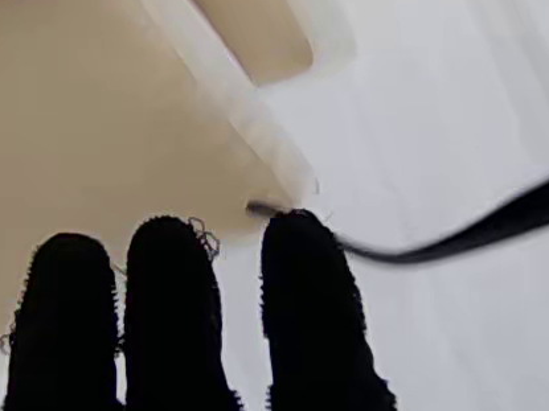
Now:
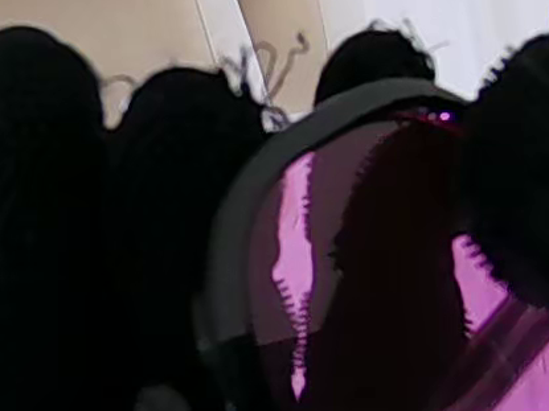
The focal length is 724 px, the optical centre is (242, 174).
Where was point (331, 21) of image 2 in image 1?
out of view
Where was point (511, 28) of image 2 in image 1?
out of view
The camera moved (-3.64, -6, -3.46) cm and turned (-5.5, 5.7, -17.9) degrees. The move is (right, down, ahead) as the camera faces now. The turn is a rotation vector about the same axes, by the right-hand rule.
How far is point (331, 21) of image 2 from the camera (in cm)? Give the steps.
Match in image 1: out of view, so can't triangulate
Depth: about 57.0 cm
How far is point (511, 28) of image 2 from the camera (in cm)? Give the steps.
Match in image 1: out of view, so can't triangulate
Depth: about 72.8 cm
